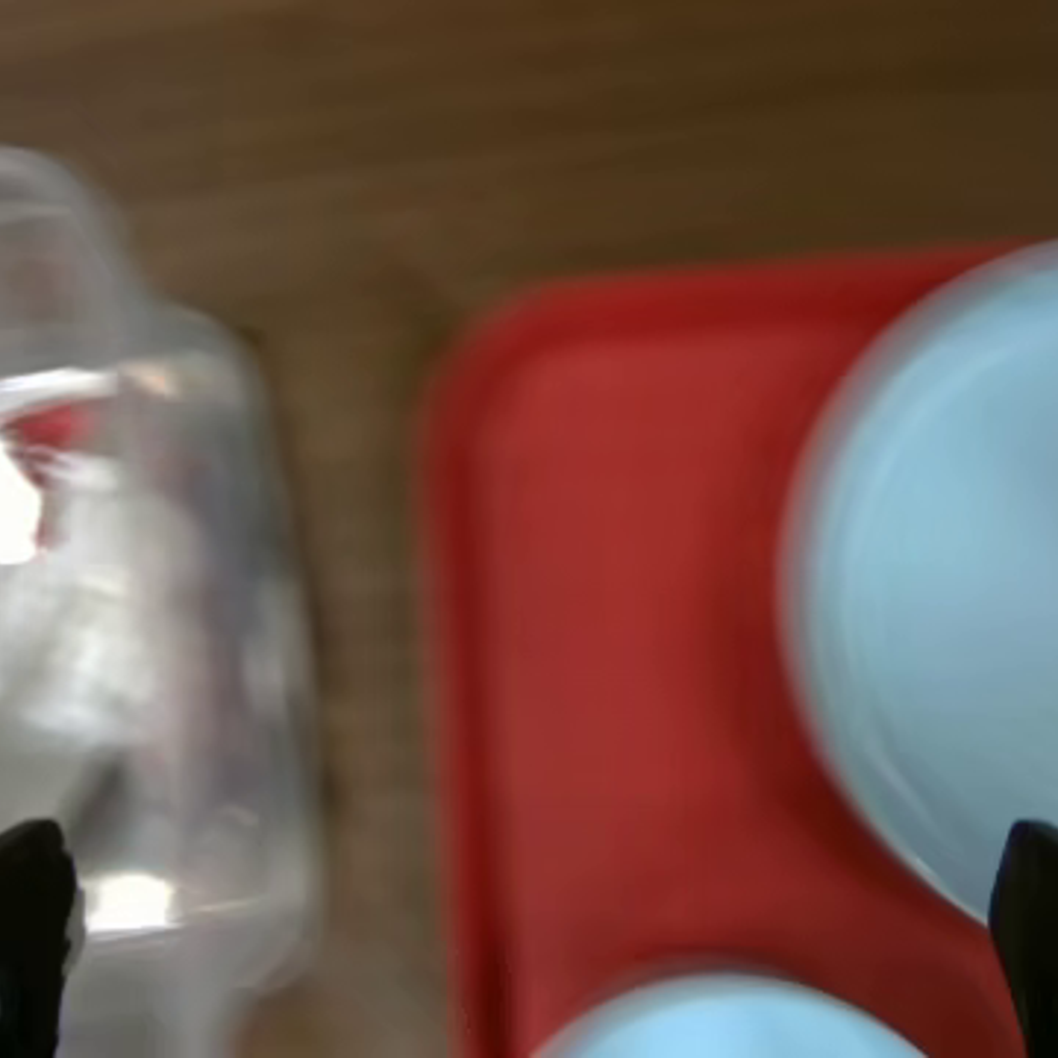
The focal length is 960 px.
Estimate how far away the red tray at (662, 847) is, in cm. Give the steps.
Real span: about 18.9 cm
Edges: (714, 272), (724, 963)
Span in pixels = sqrt((724 - 714)^2 + (963 - 272)^2) = 691 px
Distance = focal length * real span / span in pixels = 960 * 18.9 / 691 = 26.3 cm
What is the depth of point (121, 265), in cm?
27.4
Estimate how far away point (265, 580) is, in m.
0.26
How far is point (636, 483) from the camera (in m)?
0.26
